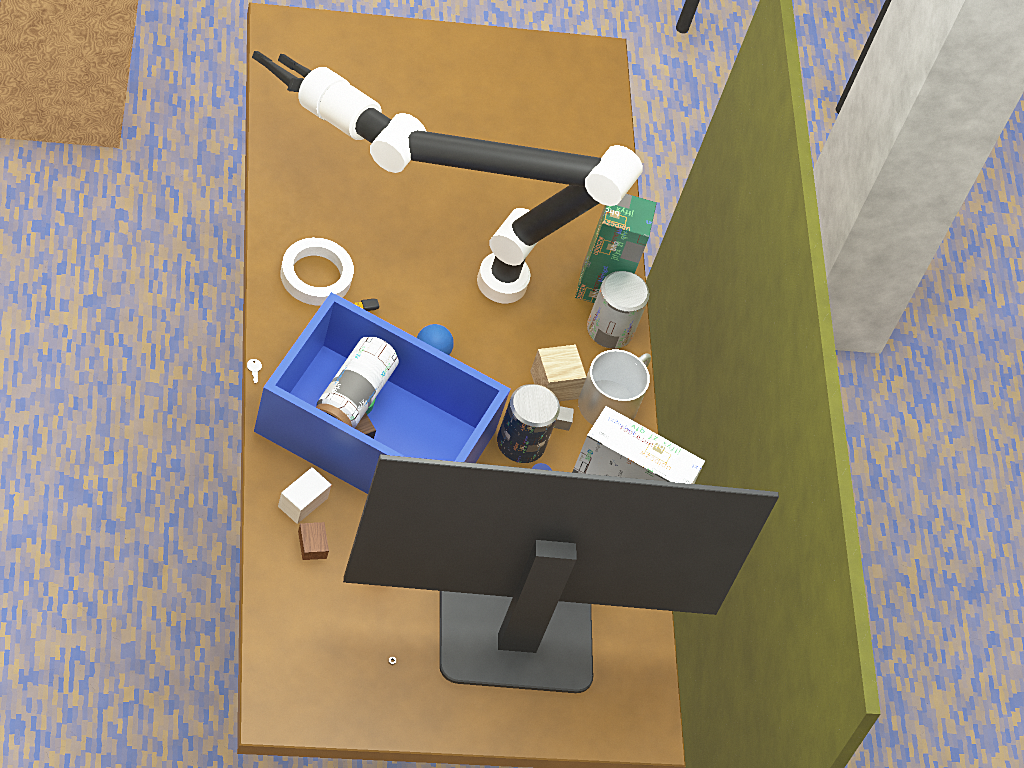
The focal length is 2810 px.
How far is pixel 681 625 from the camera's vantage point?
481.5 centimetres

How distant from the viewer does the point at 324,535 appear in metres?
4.00

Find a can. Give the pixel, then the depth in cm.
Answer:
(528, 423), 406.8 cm

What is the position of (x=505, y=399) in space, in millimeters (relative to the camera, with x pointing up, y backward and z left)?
(-23, -4087, 9)

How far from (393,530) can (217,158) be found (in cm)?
194.8

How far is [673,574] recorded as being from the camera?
3.85 metres

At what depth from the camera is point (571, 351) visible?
4.21 metres

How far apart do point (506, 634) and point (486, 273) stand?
63.3cm

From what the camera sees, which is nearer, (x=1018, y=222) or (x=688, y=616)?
(x=688, y=616)

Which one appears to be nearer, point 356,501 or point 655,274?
point 356,501

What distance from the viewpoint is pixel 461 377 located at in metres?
4.09

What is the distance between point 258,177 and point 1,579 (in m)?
1.02

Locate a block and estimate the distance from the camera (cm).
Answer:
[304, 495], 400.7 cm

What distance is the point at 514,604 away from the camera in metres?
3.87

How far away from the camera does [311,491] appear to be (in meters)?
4.01

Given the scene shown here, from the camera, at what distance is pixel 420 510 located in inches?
145.51

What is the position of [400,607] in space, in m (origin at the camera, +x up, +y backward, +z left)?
(-0.317, -3.985, 0.158)

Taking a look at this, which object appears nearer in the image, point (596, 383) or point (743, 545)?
point (743, 545)

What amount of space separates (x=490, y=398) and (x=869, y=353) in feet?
5.44
